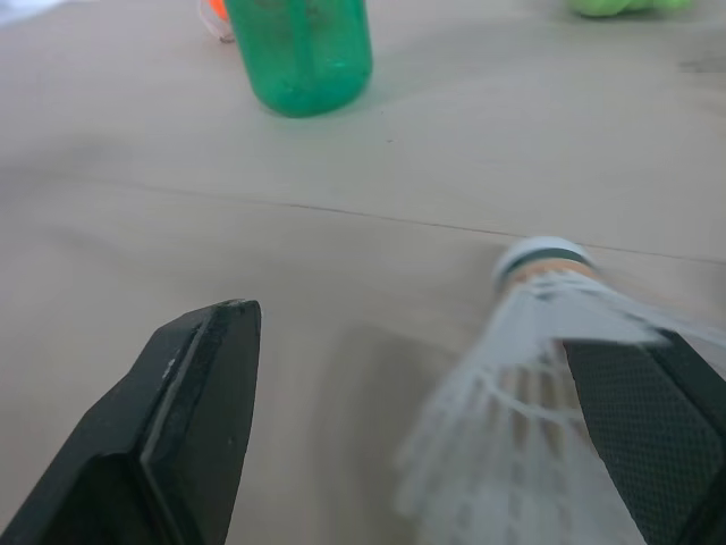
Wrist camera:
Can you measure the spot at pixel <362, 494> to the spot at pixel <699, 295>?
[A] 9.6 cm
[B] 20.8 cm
A
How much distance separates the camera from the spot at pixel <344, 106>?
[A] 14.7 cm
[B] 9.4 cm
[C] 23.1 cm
C
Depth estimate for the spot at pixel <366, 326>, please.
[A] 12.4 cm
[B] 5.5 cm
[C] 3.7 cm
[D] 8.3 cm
A
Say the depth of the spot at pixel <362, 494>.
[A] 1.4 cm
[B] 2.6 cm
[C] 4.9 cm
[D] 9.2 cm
D
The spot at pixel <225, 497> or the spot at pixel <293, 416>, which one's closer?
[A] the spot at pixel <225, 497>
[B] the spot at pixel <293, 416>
A
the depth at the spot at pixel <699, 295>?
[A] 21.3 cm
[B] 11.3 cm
B
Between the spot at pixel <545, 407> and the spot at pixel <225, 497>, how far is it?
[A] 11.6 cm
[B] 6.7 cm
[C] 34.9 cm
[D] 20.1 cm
B
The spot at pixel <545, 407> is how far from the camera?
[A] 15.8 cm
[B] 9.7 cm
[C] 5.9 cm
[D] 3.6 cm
B
